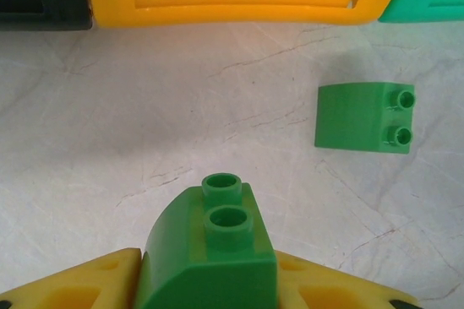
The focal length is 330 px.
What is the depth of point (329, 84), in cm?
17.3
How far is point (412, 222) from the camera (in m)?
0.183
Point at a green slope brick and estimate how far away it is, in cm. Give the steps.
Position in the image: (362, 116)
Opposite edges: (362, 151), (367, 82)
Apparent size = √((367 − 362)² + (151 − 82)²) = 69 px
Actual size ≈ 3.1 cm
Depth = focal length × actual size ÷ apparent size = 330 × 3.1 ÷ 69 = 14.8 cm
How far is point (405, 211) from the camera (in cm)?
18.3
